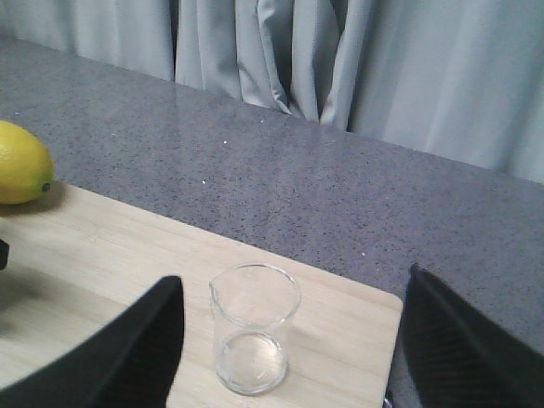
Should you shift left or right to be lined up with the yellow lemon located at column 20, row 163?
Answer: Left.
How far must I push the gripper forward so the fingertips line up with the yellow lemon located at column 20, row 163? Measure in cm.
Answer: 24.2 centimeters.
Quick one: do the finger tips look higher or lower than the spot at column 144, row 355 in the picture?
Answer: Higher.
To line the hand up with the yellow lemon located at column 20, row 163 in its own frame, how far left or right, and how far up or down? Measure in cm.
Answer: 21.4 centimeters to the left / 4.0 centimeters down.
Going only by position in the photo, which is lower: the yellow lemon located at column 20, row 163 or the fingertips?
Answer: The fingertips.
